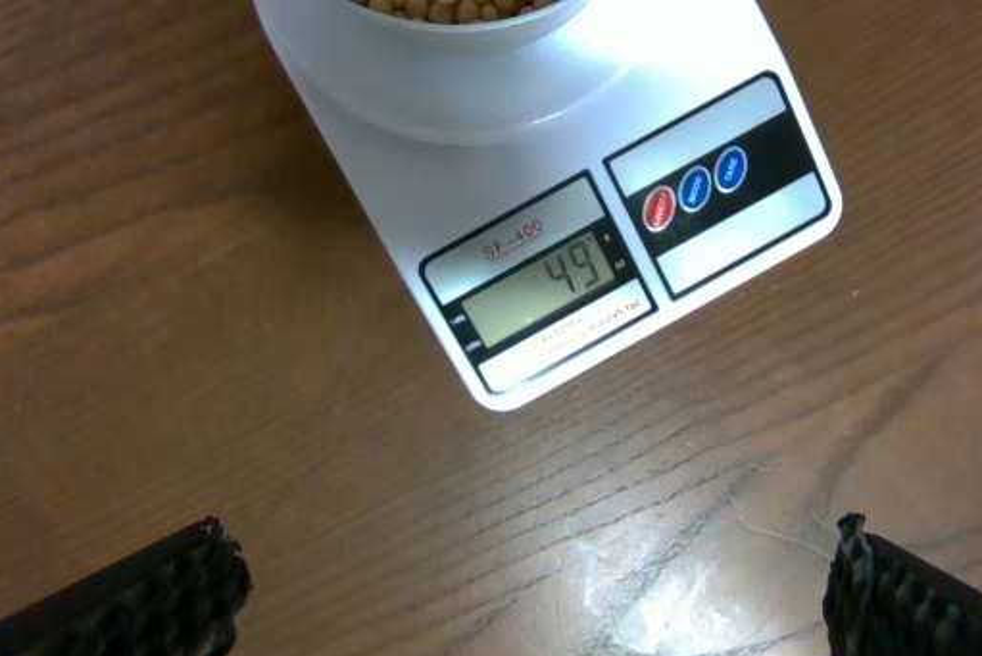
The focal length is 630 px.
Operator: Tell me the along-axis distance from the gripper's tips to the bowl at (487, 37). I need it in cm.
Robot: 12.3 cm
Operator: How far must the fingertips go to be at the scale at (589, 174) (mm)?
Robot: 151 mm
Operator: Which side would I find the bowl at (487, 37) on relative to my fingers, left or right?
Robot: Left
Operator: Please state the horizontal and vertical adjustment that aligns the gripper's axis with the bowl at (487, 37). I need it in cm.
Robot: Left by 1.5 cm, up by 7.4 cm
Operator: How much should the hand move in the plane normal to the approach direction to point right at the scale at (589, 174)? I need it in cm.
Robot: Right by 1.7 cm, up by 3.2 cm
